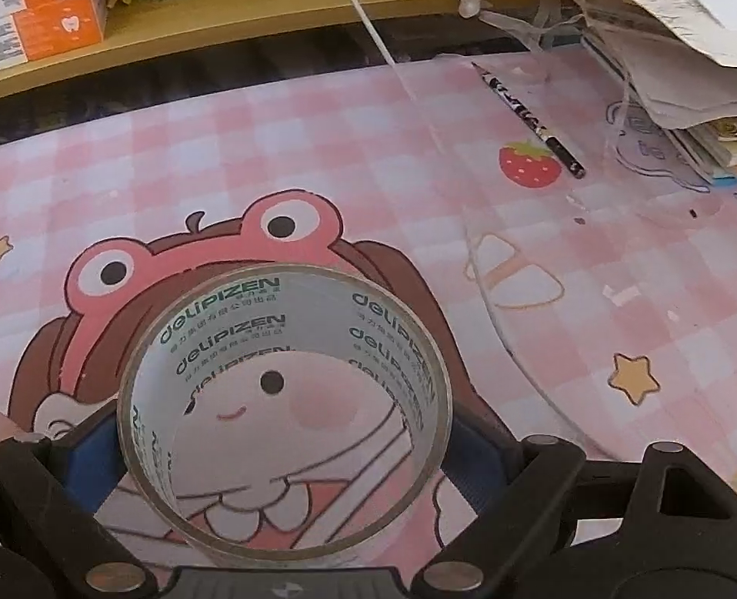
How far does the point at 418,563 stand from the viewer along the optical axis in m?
0.188

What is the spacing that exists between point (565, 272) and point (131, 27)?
0.319 meters

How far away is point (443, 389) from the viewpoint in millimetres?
126

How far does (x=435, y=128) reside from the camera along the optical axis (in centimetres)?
33.4

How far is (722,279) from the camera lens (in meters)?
0.270

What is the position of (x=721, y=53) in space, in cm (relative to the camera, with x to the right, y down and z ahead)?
(14.2, -9.1, 17.8)

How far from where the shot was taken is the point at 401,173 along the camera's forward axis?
1.013 feet

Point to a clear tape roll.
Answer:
(283, 414)

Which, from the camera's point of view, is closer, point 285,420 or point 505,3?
point 285,420

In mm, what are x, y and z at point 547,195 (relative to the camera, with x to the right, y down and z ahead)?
(99, -56, 302)

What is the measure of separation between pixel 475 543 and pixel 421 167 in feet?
0.878

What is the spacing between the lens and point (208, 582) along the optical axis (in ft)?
0.175

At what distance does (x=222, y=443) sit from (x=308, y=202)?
13.5cm

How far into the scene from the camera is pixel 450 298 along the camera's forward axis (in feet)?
0.847

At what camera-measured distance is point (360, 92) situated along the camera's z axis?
35.7 centimetres

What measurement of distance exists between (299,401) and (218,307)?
91 millimetres

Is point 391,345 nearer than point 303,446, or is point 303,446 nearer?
point 391,345
